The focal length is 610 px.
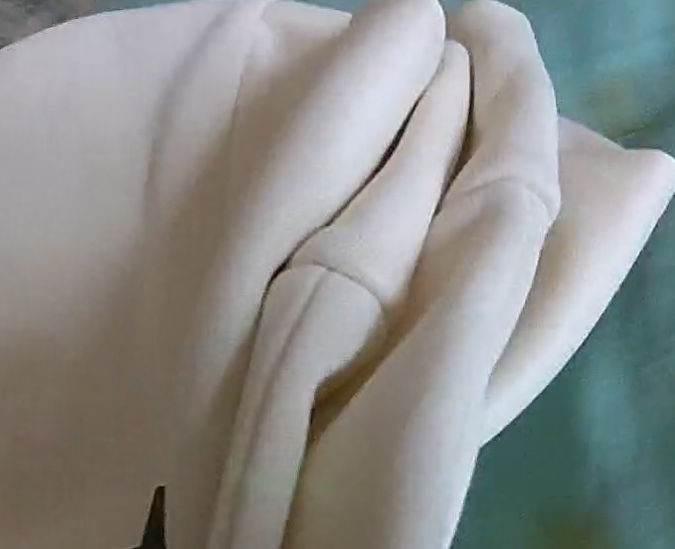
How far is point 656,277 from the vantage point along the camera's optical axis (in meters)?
0.155

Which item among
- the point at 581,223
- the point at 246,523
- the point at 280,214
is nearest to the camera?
the point at 246,523

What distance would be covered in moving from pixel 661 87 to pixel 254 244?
155mm

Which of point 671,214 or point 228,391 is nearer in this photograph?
point 228,391

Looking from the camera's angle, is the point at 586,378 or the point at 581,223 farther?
the point at 586,378

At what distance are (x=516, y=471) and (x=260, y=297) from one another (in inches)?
4.08

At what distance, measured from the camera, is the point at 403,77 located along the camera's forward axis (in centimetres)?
11.0

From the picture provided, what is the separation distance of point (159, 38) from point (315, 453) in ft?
0.438

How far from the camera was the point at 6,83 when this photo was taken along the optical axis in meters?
0.165

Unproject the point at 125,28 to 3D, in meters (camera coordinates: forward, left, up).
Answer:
(0.168, 0.061, 0.077)

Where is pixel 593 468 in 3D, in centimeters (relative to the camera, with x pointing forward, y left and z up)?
(14.1, -6.7, -4.7)

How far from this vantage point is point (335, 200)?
3.91 inches

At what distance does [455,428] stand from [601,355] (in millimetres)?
100

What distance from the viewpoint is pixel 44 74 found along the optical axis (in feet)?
0.537

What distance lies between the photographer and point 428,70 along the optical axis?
0.113 meters

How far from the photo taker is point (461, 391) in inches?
3.09

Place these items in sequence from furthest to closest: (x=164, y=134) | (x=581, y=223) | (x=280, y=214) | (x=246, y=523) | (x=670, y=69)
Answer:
(x=670, y=69) → (x=164, y=134) → (x=581, y=223) → (x=280, y=214) → (x=246, y=523)

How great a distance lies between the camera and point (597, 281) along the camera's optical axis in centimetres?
11.4

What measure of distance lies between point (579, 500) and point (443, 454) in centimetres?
8.9

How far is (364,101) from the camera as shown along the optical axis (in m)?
0.106

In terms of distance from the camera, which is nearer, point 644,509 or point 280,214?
point 280,214

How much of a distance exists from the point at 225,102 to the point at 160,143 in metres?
0.020

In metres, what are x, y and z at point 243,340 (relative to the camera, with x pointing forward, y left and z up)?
(0.087, 0.014, -0.010)
